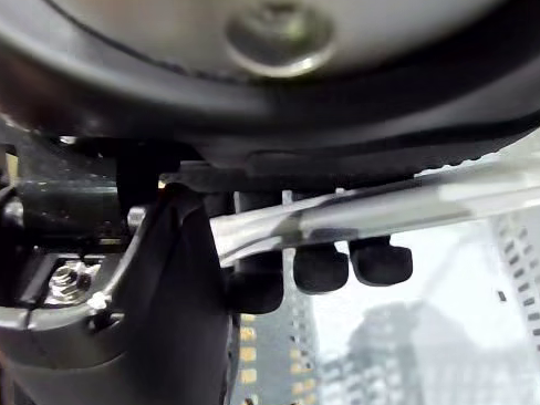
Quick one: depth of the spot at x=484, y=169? 10 centimetres.
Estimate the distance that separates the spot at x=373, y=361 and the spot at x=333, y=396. 5 centimetres.
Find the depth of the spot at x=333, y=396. 32 centimetres.
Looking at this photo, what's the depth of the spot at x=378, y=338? 33 centimetres.
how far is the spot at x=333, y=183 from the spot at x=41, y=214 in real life 7 centimetres.
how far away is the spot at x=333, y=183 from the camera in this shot 9 centimetres.
